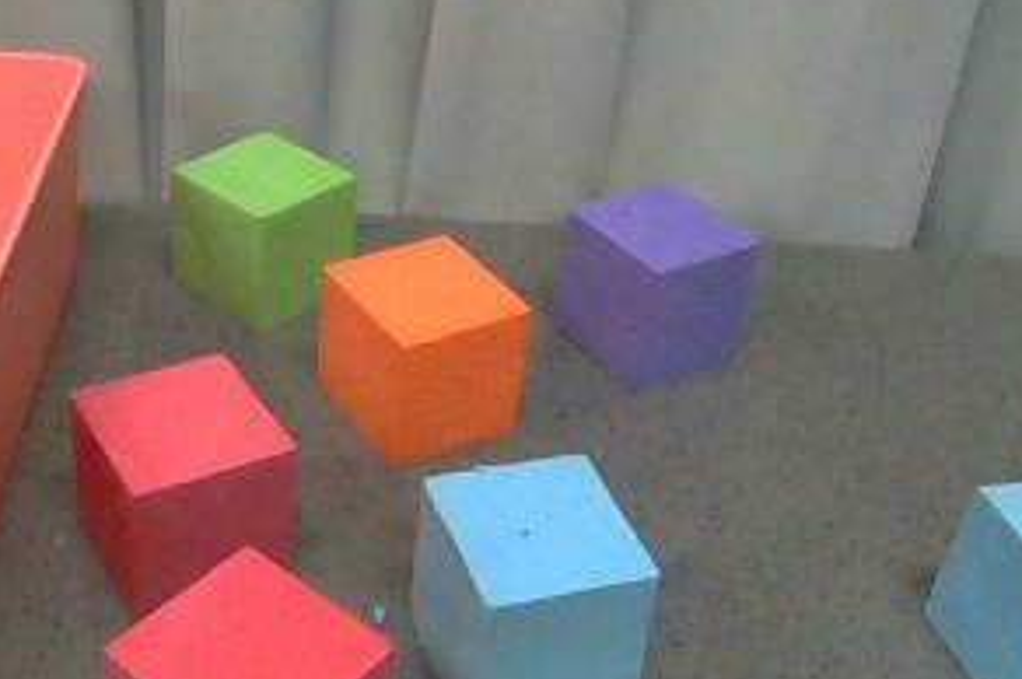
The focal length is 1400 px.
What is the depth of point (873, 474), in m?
0.57
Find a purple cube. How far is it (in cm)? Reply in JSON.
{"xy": [659, 271], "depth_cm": 57.4}
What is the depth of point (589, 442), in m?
0.57
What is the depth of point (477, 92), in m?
0.68
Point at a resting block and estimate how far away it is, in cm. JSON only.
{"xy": [1016, 540], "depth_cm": 44.9}
